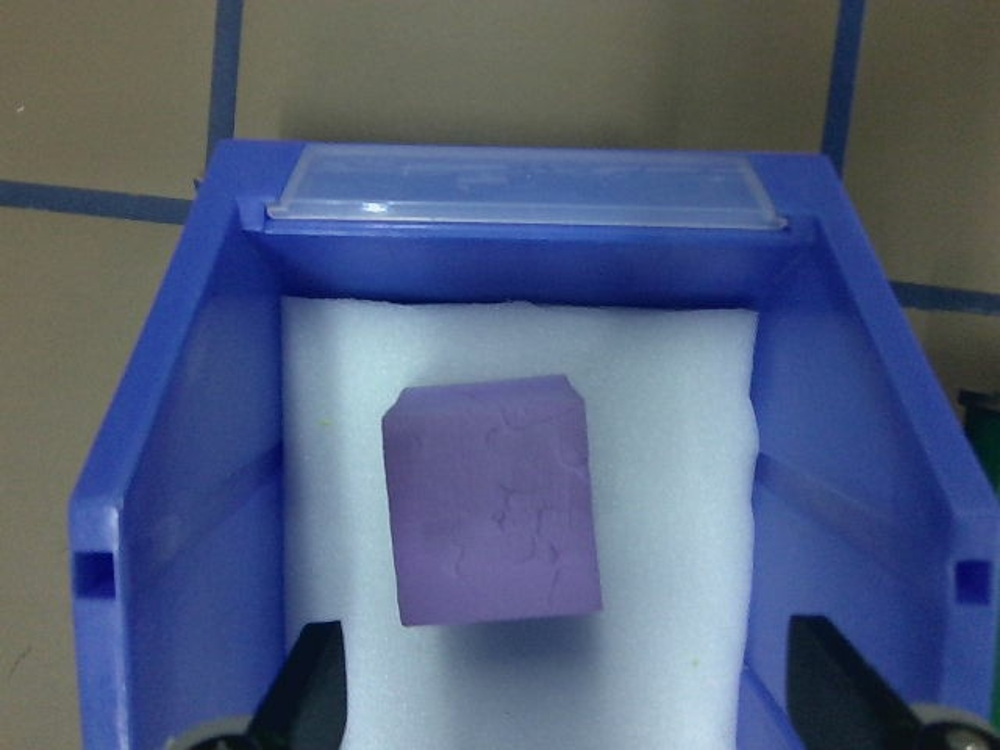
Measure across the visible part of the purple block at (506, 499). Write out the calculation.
Physical size ≈ 5.4 cm
Edges: (391, 509), (589, 492)
Size in pixels = √((589 − 391)² + (509 − 492)²) = 199 px
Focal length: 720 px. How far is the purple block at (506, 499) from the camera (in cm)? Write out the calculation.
Depth = focal length × physical size / size in pixels = 720 × 5.4 / 199 = 19.5 cm
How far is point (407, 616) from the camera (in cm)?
20.0
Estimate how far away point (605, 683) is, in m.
0.262
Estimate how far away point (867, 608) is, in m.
0.188
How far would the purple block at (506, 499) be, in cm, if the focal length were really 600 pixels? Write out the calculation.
Depth = focal length × physical size / size in pixels = 600 × 5.4 / 199 = 16.3 cm
